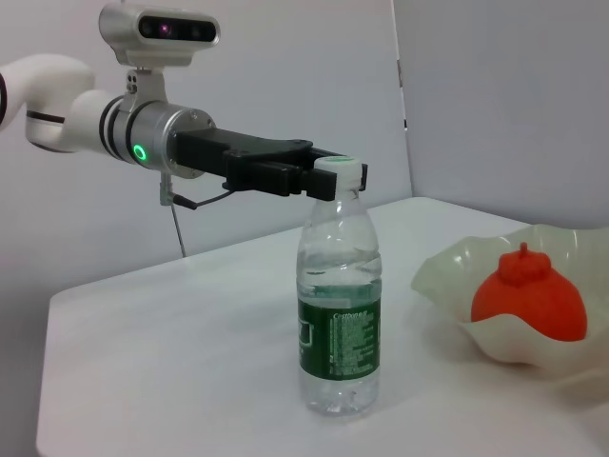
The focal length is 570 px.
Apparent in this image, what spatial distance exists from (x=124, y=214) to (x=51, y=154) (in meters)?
0.120

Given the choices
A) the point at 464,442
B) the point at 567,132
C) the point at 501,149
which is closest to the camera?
the point at 464,442

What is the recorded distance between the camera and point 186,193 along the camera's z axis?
83.2cm

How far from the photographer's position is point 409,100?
933 mm

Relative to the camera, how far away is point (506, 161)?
781 millimetres

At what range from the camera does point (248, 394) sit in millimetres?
461

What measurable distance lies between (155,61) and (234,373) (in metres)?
0.264

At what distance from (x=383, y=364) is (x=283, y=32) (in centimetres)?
54.4

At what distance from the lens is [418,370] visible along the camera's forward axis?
1.501 feet

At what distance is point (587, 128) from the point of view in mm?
657

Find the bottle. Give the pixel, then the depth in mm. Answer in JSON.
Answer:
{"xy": [338, 315], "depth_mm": 394}

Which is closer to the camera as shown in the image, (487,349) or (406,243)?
(487,349)

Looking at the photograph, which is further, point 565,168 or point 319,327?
point 565,168

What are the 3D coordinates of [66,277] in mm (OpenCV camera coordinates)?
(-334, 65, 795)

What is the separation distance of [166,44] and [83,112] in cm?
10.8

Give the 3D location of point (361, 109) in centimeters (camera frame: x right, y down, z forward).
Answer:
(8.0, -19.2, 91.4)

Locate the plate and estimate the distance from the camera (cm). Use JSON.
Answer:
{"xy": [447, 276], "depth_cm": 52.5}

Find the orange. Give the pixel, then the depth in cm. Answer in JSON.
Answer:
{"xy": [528, 300], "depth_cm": 43.1}

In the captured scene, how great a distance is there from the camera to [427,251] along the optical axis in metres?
0.718

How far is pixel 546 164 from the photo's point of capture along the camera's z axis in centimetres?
72.2
